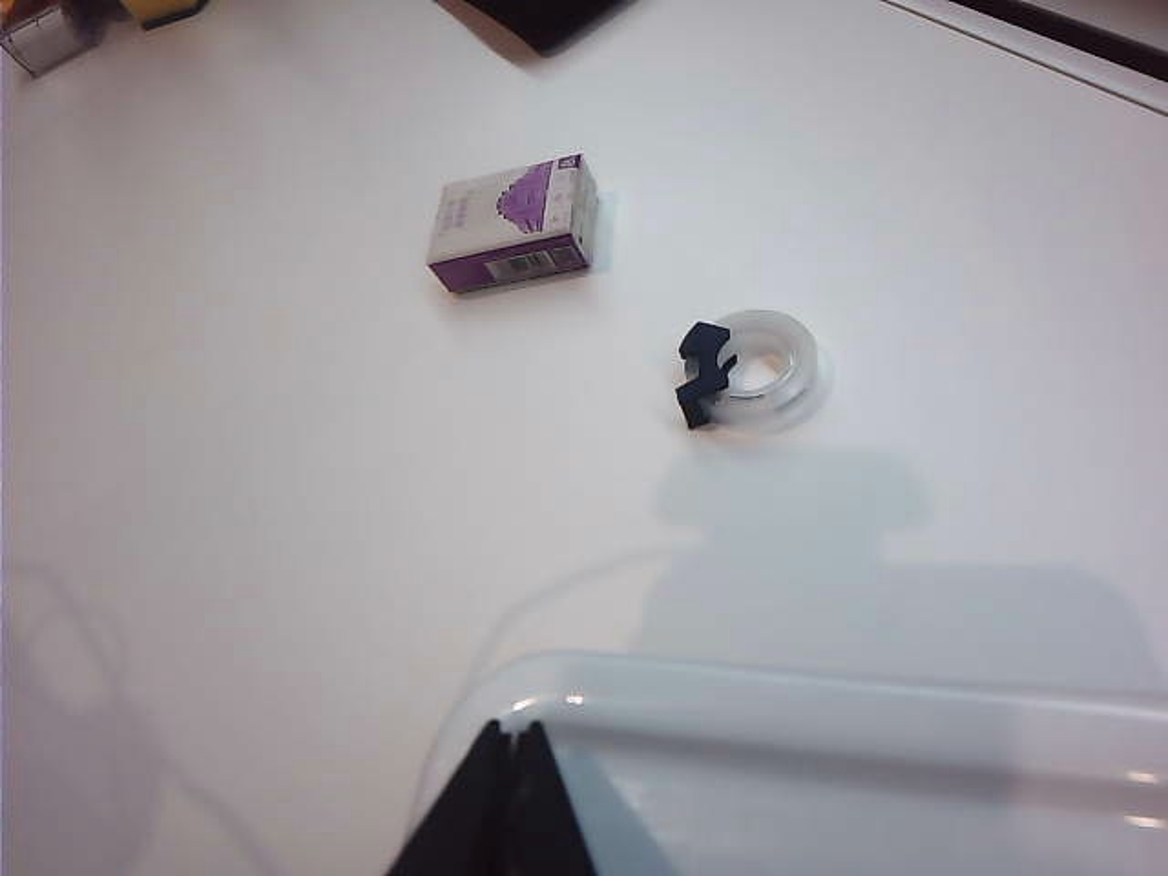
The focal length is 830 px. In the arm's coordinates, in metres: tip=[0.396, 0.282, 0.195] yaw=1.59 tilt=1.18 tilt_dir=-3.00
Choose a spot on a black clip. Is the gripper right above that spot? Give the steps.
Black clip: pixel (703, 338)
Going straight down, the gripper lands: below the picture
Offset right in the picture ≈ 0.004 m
Offset up in the picture ≈ 0.190 m
Picture right, in the arm's axes = (cos(yaw), sin(yaw)) = (cos(1.59), sin(1.59)) = (-0.019, 1.000)
Picture up, in the arm's axes = (-sin(yaw), cos(yaw)) = (-1.000, -0.019)
Move = offset right × picture right + offset up × picture up = 0.004 × (-0.019, 1.000) + 0.190 × (-1.000, -0.019) = (-0.190, 0.000) m
New position = tip + move = (0.396, 0.282) + (-0.190, 0.000) = (0.206, 0.282) m
Length of the move = √((-0.190)² + 0.000²) = 0.190 m
Lined up (within 0.02 m)? 0.190 ≥ 0.02, so no
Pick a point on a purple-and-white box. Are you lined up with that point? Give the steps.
Purple-and-white box: pixel (521, 223)
Going straight down, the gripper lands: below the picture
Offset right in the picture ≈ -0.075 m
Offset up in the picture ≈ 0.272 m
Picture right, in the arm's axes = (cos(yaw), sin(yaw)) = (cos(1.59), sin(1.59)) = (-0.019, 1.000)
Picture up, in the arm's axes = (-sin(yaw), cos(yaw)) = (-1.000, -0.019)
Move = offset right × picture right + offset up × picture up = -0.075 × (-0.019, 1.000) + 0.272 × (-1.000, -0.019) = (-0.271, -0.080) m
New position = tip + move = (0.396, 0.282) + (-0.271, -0.080) = (0.125, 0.202) m
Length of the move = √((-0.271)² + (-0.080)²) = 0.283 m
Lined up (within 0.02 m)? 0.283 ≥ 0.02, so no
